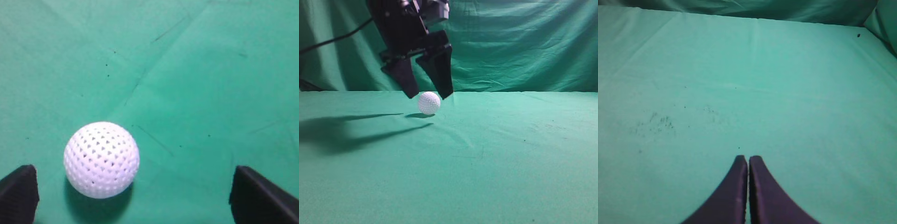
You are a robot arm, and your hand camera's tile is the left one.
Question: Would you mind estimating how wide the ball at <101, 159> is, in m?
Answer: about 0.037 metres

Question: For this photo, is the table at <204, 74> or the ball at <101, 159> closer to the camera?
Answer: the ball

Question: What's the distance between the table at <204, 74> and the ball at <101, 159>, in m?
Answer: about 0.099 metres

